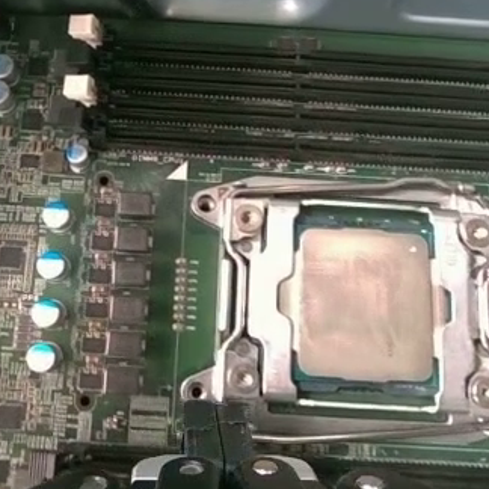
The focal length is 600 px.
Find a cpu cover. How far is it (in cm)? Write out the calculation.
Pixel: (361, 196)
Edges: (357, 183), (357, 439)
Apparent size = 439 - 183 = 256 px
True size ~ 7.5 cm
Distance = focal length * true size / apparent size = 600 * 7.5 / 256 = 17.6 cm
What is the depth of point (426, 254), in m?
0.176
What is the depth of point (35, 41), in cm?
19.9
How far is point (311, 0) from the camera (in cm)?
19.1
